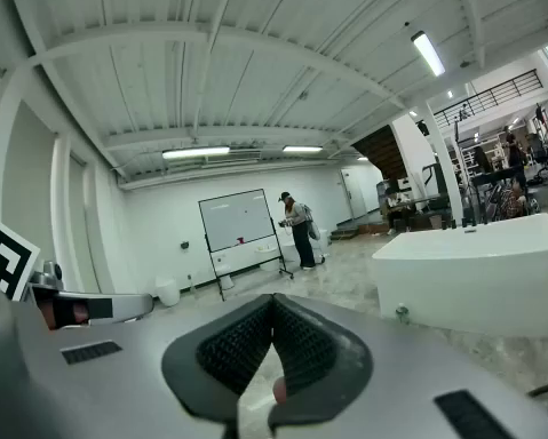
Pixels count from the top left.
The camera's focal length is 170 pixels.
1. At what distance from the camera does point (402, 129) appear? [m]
3.748 m.
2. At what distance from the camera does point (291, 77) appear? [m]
2.037 m.
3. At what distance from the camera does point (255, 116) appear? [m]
2.817 m.
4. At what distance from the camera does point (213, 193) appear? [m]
4.212 m.
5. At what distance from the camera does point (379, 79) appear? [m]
2.273 m.
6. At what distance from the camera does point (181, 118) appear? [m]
2.250 m.
